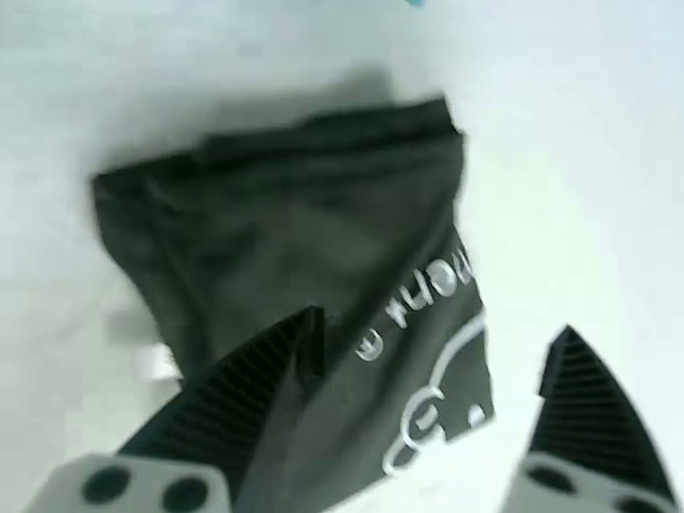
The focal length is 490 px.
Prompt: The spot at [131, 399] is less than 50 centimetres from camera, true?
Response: yes

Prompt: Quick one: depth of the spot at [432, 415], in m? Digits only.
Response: 0.253

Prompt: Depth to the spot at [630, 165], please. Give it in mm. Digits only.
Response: 287

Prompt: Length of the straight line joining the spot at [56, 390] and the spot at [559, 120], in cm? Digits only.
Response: 27.8

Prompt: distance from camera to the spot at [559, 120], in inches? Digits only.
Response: 10.6

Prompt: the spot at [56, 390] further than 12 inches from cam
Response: no

